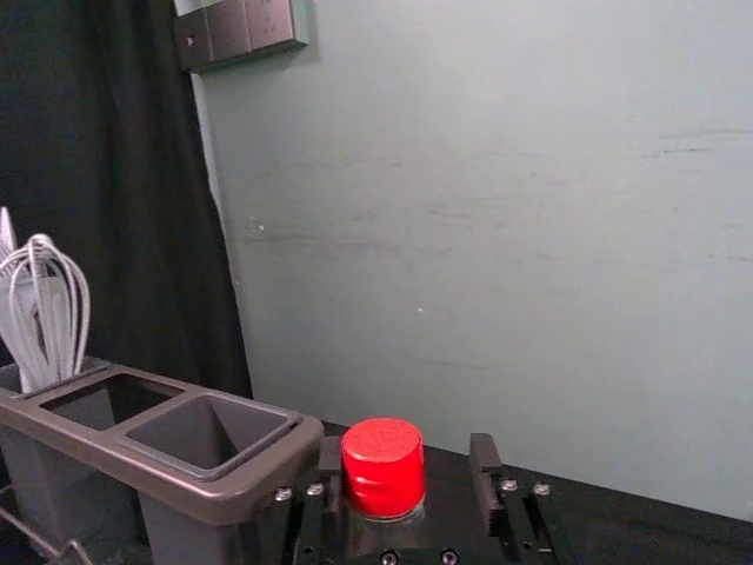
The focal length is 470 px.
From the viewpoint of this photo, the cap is 16 centimeters away.
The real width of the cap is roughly 3 centimeters.
